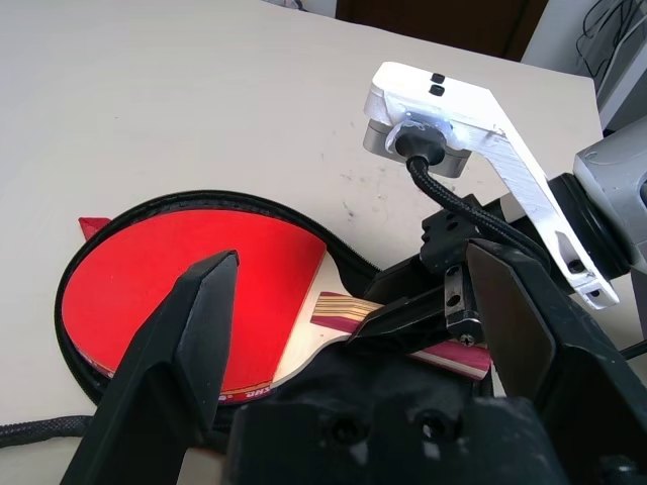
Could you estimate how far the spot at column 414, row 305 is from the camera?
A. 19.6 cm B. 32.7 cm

A

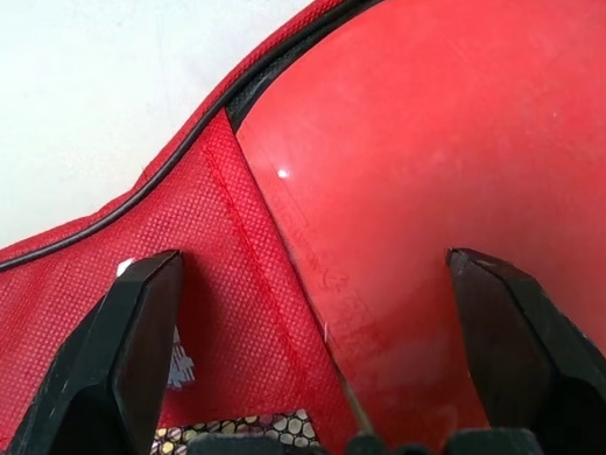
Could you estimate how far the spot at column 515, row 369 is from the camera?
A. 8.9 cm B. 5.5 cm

A

